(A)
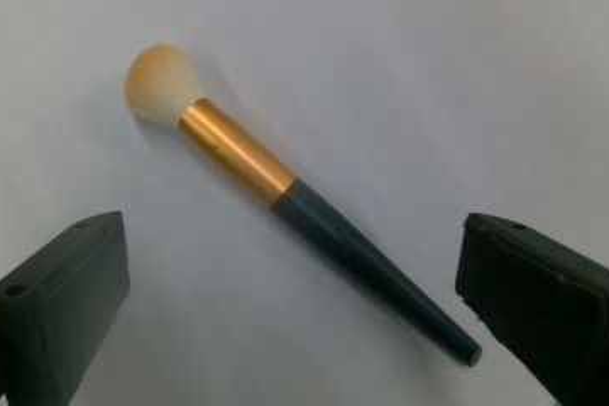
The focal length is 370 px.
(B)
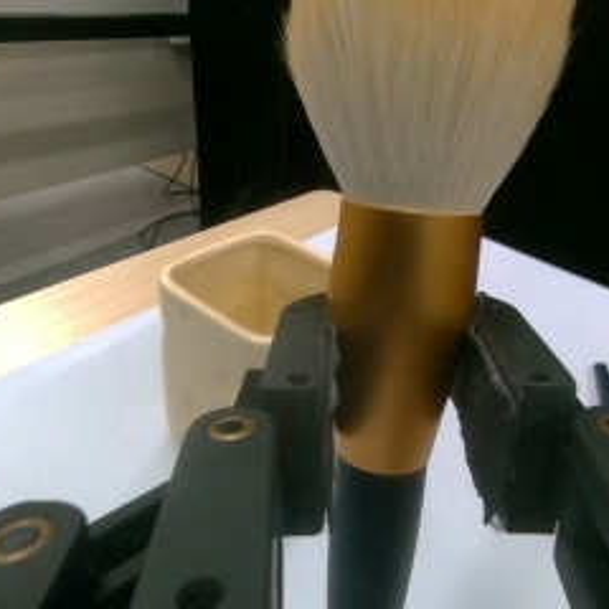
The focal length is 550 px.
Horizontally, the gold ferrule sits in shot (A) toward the left.
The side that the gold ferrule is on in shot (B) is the right.
